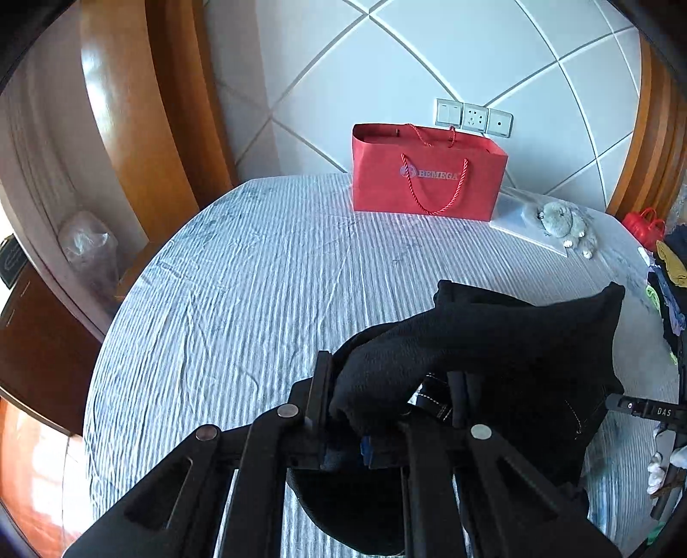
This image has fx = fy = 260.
Query: Need to know the nearer one: the grey plush toy seen at <560, 217> or pixel <378, 114>.
Result: The grey plush toy seen at <560, 217>.
Query: Compared with pixel <190, 282>, is pixel <220, 131> closer to the camera? Yes or no?
Result: No.
Query: What's the length of the vector from the blue-striped bed seen at <258, 275> to the grey plush toy seen at <560, 217>?
Result: 59.3 centimeters.
Query: Give the depth of pixel <169, 156> relative to the camera.
Result: 57.4 centimeters.
Query: Tell me if the red paper bag seen at <425, 172> is farther away than pixel <252, 402>. Yes or no?
Result: Yes.
Query: Can you tell if pixel <263, 364> is closer to the camera than the blue-striped bed seen at <258, 275>? Yes or no?
Result: Yes.
